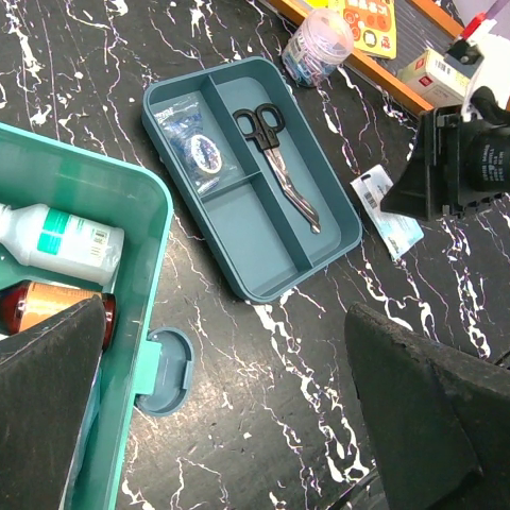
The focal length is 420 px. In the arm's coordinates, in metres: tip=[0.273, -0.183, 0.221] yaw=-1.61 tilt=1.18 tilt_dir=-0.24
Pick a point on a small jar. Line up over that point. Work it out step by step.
Small jar: pixel (317, 48)
Where the gripper would land: (153, 331)
Offset right in the image ≈ 0.171 m
Offset up in the image ≈ 0.298 m
Image right, in the arm's axes = (cos(yaw), sin(yaw)) = (cos(-1.61), sin(-1.61)) = (-0.039, -0.999)
Image up, in the arm's axes = (-sin(yaw), cos(yaw)) = (0.999, -0.039)
Move = offset right × image right + offset up × image up = 0.171 × (-0.039, -0.999) + 0.298 × (0.999, -0.039) = (0.291, -0.182) m
Goal = tip + move = (0.273, -0.183) + (0.291, -0.182) = (0.564, -0.365) m
Length of the move = √(0.291² + (-0.182)²) = 0.343 m
Lined up before the move (within 0.02 m)? 0.343 ≥ 0.02, so no
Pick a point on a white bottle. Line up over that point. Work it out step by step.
White bottle: pixel (45, 233)
Where the gripper would land: (153, 331)
Offset right in the image ≈ -0.061 m
Offset up in the image ≈ 0.068 m
Image right, in the arm's axes = (cos(yaw), sin(yaw)) = (cos(-1.61), sin(-1.61)) = (-0.039, -0.999)
Image up, in the arm's axes = (-sin(yaw), cos(yaw)) = (0.999, -0.039)
Move = offset right × image right + offset up × image up = -0.061 × (-0.039, -0.999) + 0.068 × (0.999, -0.039) = (0.070, 0.058) m
Goal = tip + move = (0.273, -0.183) + (0.070, 0.058) = (0.343, -0.125) m
Length of the move = √(0.070² + 0.058²) = 0.091 m
Lined up before the move (within 0.02 m)? 0.091 ≥ 0.02, so no
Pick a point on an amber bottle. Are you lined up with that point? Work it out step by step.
Amber bottle: pixel (23, 303)
Where the gripper would land: (153, 331)
Offset right in the image ≈ -0.068 m
Offset up in the image ≈ 0.019 m
Image right, in the arm's axes = (cos(yaw), sin(yaw)) = (cos(-1.61), sin(-1.61)) = (-0.039, -0.999)
Image up, in the arm's axes = (-sin(yaw), cos(yaw)) = (0.999, -0.039)
Move = offset right × image right + offset up × image up = -0.068 × (-0.039, -0.999) + 0.019 × (0.999, -0.039) = (0.022, 0.067) m
Goal = tip + move = (0.273, -0.183) + (0.022, 0.067) = (0.295, -0.116) m
Length of the move = √(0.022² + 0.067²) = 0.071 m
Lined up (within 0.02 m)? 0.071 ≥ 0.02, so no
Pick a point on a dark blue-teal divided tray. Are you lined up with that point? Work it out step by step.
Dark blue-teal divided tray: pixel (256, 227)
Where the gripper would land: (153, 331)
Offset right in the image ≈ 0.125 m
Offset up in the image ≈ 0.111 m
Image right, in the arm's axes = (cos(yaw), sin(yaw)) = (cos(-1.61), sin(-1.61)) = (-0.039, -0.999)
Image up, in the arm's axes = (-sin(yaw), cos(yaw)) = (0.999, -0.039)
Move = offset right × image right + offset up × image up = 0.125 × (-0.039, -0.999) + 0.111 × (0.999, -0.039) = (0.106, -0.129) m
Goal = tip + move = (0.273, -0.183) + (0.106, -0.129) = (0.379, -0.312) m
Length of the move = √(0.106² + (-0.129)²) = 0.167 m
Lined up (within 0.02 m)? 0.167 ≥ 0.02, so no
